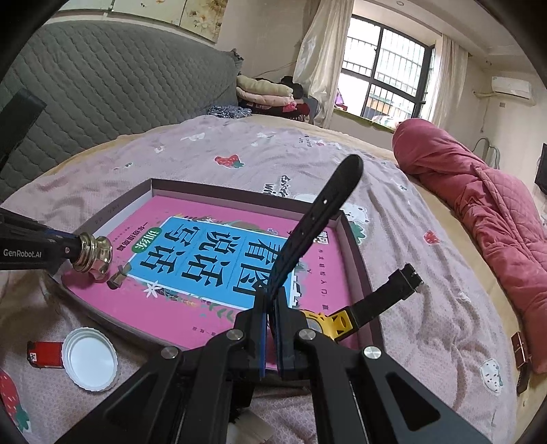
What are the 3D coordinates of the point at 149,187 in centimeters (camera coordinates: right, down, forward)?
(-19.5, -8.2, 28.7)

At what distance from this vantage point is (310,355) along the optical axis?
0.230ft

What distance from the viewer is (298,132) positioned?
0.908m

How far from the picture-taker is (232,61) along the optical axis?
126.5 cm

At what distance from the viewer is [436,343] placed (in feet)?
0.530

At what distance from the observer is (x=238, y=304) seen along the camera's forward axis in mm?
169

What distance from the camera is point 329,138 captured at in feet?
3.526

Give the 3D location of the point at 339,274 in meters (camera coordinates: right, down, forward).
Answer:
(0.073, 0.038, 0.217)

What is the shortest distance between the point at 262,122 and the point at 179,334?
129.4 centimetres

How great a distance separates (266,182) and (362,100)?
3.380 metres

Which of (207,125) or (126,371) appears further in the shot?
(207,125)

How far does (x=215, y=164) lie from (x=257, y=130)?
44.0 cm

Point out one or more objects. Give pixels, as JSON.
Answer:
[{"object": "white jar lid", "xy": [89, 358]}, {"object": "grey padded headboard", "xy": [102, 85]}, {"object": "rolled red quilt", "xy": [479, 204]}, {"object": "red lighter", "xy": [42, 353]}]

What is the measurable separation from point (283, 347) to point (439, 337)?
22.5 cm

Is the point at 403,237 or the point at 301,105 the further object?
the point at 301,105

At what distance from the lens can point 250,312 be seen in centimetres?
9.8

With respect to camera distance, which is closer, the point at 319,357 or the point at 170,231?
the point at 319,357

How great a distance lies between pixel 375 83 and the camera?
92.98 inches
